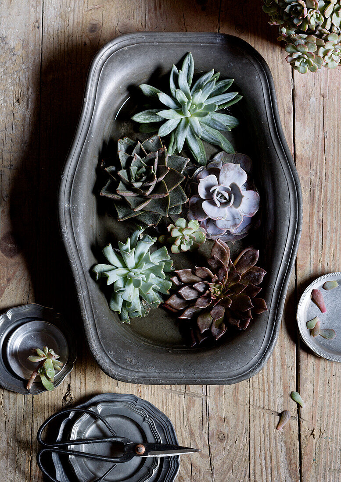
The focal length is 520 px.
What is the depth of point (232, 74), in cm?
61.9
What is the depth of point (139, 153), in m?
0.60
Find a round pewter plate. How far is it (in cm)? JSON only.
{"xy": [32, 341], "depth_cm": 63.3}
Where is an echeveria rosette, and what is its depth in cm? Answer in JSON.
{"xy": [191, 111], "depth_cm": 60.7}
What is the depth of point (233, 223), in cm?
61.0
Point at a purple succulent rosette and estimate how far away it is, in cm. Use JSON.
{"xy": [224, 197], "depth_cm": 60.7}
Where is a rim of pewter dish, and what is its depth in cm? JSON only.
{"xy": [82, 271], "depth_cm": 57.9}
